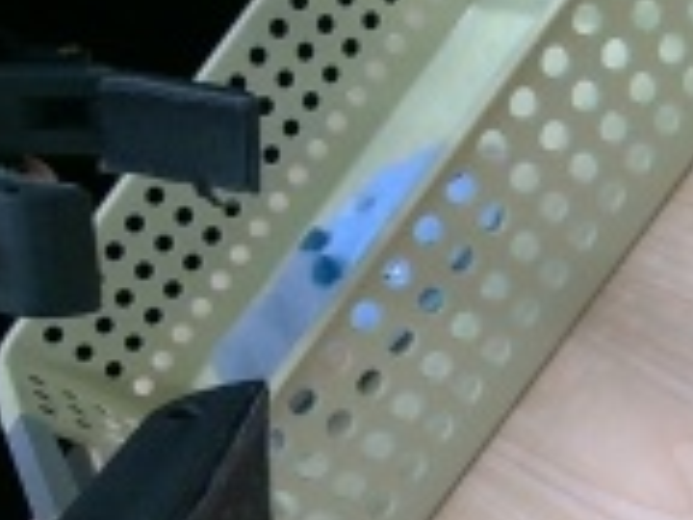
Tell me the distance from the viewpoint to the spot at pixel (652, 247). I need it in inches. 13.0
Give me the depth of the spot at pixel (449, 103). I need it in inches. 18.6
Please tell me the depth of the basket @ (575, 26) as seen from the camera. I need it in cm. 30.7
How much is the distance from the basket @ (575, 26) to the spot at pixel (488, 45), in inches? 6.7
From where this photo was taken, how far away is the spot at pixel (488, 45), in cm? 47.4
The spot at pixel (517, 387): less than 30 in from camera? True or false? true
